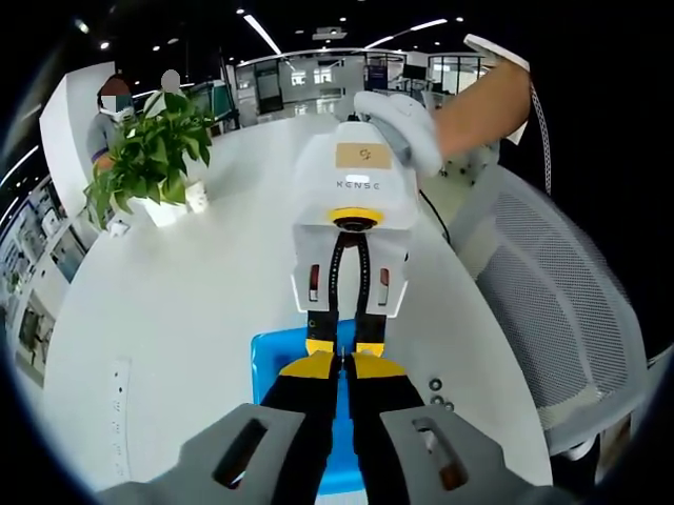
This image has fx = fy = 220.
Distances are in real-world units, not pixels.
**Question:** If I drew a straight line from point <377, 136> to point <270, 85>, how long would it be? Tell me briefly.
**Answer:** Straight line: 574.4 centimeters.

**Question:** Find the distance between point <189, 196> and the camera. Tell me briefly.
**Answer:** Close to 45.1 centimeters.

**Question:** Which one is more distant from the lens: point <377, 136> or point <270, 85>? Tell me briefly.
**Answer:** point <270, 85>

